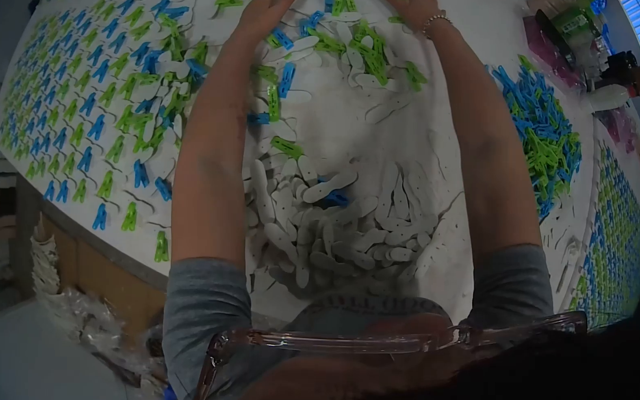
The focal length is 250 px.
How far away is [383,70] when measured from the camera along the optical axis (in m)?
0.353

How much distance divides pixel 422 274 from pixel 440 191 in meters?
0.141

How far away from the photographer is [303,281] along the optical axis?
0.334 metres

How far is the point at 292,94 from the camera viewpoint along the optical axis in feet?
1.179

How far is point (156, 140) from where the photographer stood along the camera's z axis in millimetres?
343

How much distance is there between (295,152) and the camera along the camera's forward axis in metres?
0.347

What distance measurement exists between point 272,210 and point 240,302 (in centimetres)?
15.0

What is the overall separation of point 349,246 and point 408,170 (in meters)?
0.149

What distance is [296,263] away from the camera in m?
0.327

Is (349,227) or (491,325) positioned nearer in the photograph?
(491,325)

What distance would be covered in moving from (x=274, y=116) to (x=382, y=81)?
0.175 metres

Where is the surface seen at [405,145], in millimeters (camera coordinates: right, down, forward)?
(136, -85, 371)

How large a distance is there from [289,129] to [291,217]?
13.0 cm

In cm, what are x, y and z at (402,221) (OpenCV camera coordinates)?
(12.7, 3.4, 37.2)

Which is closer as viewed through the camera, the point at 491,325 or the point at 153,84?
the point at 491,325

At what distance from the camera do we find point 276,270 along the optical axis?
332 mm

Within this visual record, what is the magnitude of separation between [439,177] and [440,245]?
11.3 cm

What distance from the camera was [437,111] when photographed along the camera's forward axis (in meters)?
0.371

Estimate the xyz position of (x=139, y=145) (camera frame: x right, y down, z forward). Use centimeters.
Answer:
(-30.0, -8.8, 32.9)

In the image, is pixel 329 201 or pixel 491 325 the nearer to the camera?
pixel 491 325

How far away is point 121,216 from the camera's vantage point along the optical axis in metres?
0.356
